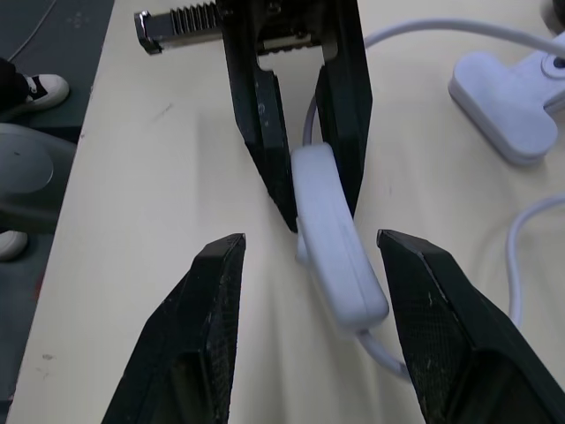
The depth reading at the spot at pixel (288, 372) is 15.3 centimeters.
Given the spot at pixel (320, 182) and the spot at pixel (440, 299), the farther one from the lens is the spot at pixel (320, 182).
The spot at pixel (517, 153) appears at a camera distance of 19.1 centimeters.
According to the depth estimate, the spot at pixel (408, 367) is 8.6 centimeters from the camera.
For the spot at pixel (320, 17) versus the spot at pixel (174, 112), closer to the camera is the spot at pixel (320, 17).
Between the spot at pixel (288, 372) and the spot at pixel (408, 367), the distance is 7.9 centimeters.
